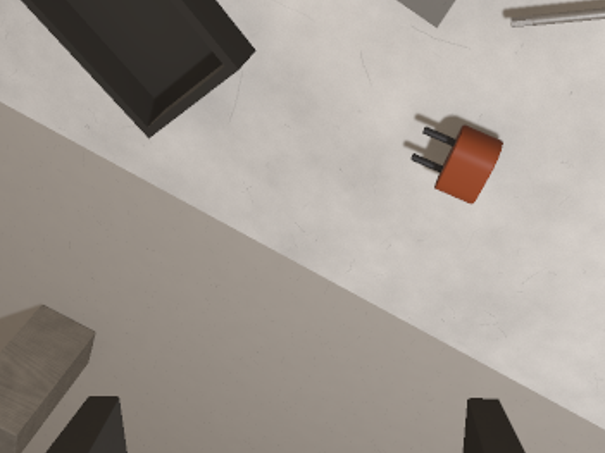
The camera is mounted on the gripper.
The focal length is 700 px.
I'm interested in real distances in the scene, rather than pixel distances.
| dist pixel <297, 119> to pixel <435, 422> | 1.81 m |
| estimated depth of the plug at <464, 162> | 0.38 m |
| pixel <205, 378> camera depth | 2.32 m |
| pixel <185, 128> distance from the plug at <464, 162> | 0.19 m |
| farther target (pixel <185, 128>, pixel <580, 28>) | pixel <185, 128> |
| pixel <580, 28> to pixel <24, 285> dist | 2.26 m |
| pixel <297, 119> camera range | 0.43 m |
| z offset pixel <24, 285> from pixel <185, 209> | 0.46 m |
